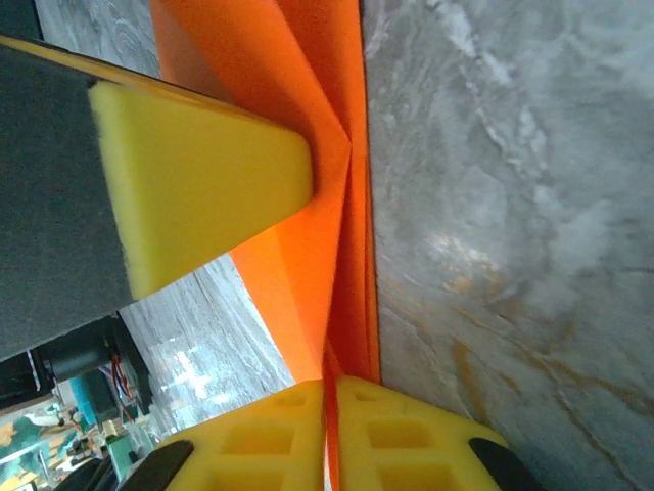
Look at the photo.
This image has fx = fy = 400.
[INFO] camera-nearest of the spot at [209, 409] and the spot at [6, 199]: The spot at [6, 199].
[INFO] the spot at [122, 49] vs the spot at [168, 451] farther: The spot at [122, 49].
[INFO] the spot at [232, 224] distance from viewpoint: 0.073 m.
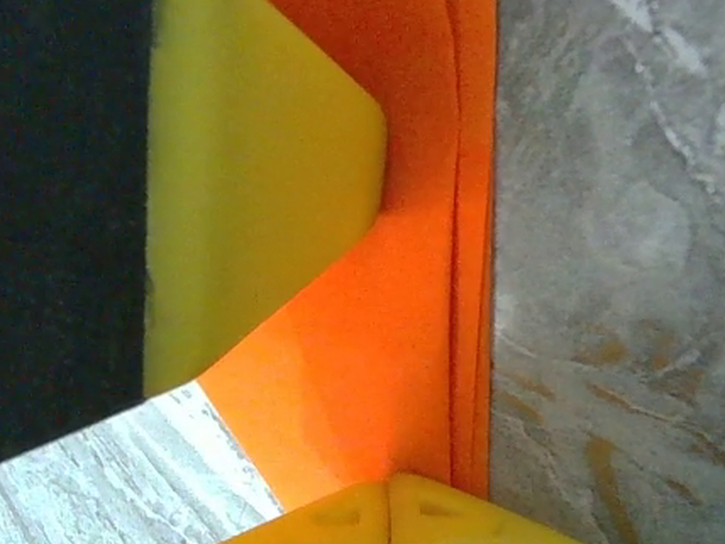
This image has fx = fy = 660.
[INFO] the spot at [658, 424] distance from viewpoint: 0.070 m.
